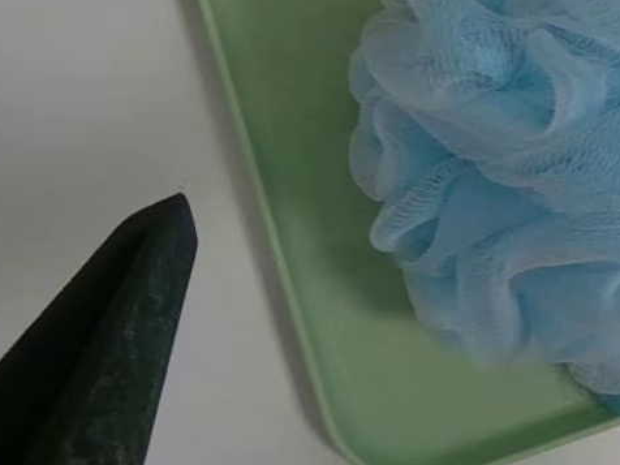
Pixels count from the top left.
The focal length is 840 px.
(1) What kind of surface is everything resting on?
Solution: Everything is resting on a plain, whitish, smooth-looking surface.
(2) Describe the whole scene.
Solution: A light blue mesh bath pouf sits in a green tray with a raised rim and a rounded corner. The tray rests on a plain, pale surface, and a dark, pointed gripper finger reaches in from the lower left.
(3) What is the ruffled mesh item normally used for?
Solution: Washing the body
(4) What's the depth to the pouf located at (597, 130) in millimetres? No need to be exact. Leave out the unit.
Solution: 171
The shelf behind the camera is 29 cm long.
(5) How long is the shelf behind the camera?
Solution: The shelf behind the camera is 29 cm long.
